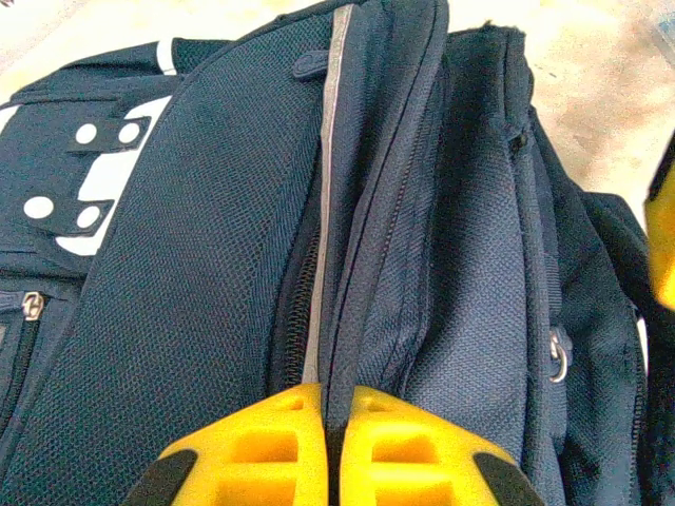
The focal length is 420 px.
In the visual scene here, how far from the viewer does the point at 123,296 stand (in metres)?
0.141

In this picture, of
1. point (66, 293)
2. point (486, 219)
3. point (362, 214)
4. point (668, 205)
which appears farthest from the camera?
point (66, 293)

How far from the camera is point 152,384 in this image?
0.124 metres

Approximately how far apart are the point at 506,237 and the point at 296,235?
0.199 feet

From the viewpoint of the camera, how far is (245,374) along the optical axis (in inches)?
4.65

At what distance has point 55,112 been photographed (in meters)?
0.273

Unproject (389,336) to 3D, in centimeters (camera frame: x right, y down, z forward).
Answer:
(1.4, 2.0, 10.1)

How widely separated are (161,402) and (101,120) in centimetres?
20.8

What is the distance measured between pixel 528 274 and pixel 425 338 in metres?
0.032

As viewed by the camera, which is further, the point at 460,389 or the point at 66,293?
the point at 66,293

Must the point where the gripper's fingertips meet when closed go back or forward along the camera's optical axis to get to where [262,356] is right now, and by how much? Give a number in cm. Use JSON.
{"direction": "forward", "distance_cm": 2.4}

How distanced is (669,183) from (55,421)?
0.700ft

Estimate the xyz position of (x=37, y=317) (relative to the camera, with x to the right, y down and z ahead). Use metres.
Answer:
(-0.147, 0.031, 0.206)

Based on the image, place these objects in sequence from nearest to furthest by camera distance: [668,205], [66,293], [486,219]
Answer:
[486,219], [668,205], [66,293]

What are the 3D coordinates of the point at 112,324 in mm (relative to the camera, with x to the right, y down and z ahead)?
(-72, 22, 137)

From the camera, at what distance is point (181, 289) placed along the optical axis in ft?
0.447

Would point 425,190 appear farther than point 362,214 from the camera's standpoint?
Yes

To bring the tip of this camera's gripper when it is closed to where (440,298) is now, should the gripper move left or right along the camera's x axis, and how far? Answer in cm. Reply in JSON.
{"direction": "right", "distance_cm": 2.7}

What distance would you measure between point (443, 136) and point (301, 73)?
66 mm

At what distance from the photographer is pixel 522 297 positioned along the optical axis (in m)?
0.103

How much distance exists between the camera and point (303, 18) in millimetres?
179

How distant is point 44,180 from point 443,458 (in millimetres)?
268

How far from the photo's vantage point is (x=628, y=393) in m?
0.134

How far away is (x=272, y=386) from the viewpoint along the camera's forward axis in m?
0.113

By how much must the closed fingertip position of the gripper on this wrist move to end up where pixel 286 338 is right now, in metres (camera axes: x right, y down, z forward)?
(-0.013, -0.011, 0.022)

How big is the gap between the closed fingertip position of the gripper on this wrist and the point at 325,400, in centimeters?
2.0
